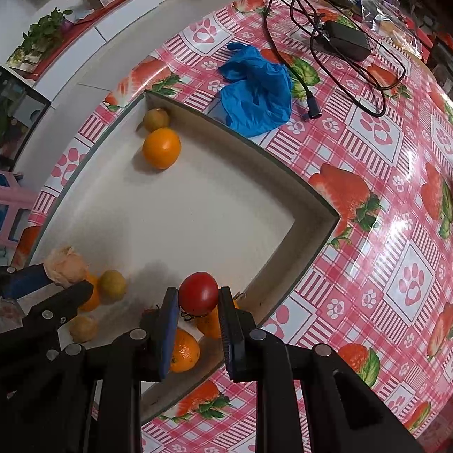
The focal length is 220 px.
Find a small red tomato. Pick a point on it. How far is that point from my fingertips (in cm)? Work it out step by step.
Where the fingertips would meet: pixel (200, 297), depth ≈ 12.9 cm
Small red tomato: pixel (199, 291), depth ≈ 11.0 cm
Ahead = object depth - fingertip depth = 11.0 - 12.9 = -1.9 cm
Right of the fingertips ≈ -0.1 cm
Down from the fingertips ≈ -0.8 cm
Distance = √(ahead² + right² + down²) = √((-1.9)² + (-0.1)² + (-0.8)²) = 2.1 cm
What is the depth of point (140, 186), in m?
0.20
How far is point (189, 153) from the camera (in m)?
0.19
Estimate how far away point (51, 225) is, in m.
0.19
